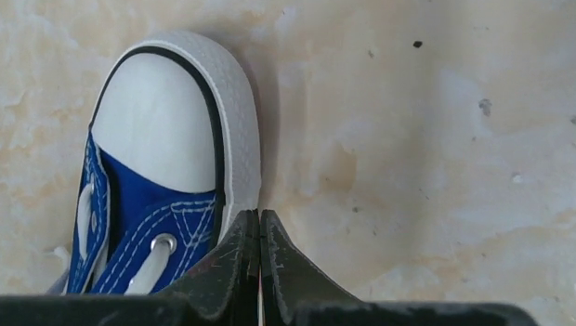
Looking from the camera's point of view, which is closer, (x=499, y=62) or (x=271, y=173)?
(x=499, y=62)

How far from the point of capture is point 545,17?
12.9 centimetres

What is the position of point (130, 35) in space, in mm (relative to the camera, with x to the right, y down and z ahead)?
(-81, -65, 201)

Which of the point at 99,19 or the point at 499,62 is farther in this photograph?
the point at 99,19

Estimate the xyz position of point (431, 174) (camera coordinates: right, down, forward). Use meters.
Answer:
(0.053, 0.004, 0.151)

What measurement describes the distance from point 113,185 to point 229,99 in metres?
0.062

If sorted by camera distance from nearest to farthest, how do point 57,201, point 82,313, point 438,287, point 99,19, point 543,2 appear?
point 82,313 → point 543,2 → point 438,287 → point 99,19 → point 57,201

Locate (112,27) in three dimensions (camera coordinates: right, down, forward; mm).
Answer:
(-92, -71, 205)

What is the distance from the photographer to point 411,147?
0.499 ft

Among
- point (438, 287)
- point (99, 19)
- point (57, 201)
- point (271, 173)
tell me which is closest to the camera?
point (438, 287)

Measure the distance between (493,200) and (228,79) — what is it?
0.105 metres

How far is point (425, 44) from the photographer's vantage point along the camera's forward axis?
145 millimetres

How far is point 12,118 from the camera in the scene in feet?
0.833

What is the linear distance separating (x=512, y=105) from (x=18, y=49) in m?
0.270

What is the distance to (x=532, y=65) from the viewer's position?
13.2 cm

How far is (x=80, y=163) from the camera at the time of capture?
232mm

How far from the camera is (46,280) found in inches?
10.37

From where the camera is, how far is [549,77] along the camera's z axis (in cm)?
13.1

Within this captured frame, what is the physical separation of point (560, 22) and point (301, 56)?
3.45 inches

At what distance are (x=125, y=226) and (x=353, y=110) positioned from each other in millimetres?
104

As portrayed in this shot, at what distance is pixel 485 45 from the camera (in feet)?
0.450

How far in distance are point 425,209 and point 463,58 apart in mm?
56

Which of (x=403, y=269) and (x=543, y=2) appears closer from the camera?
(x=543, y=2)
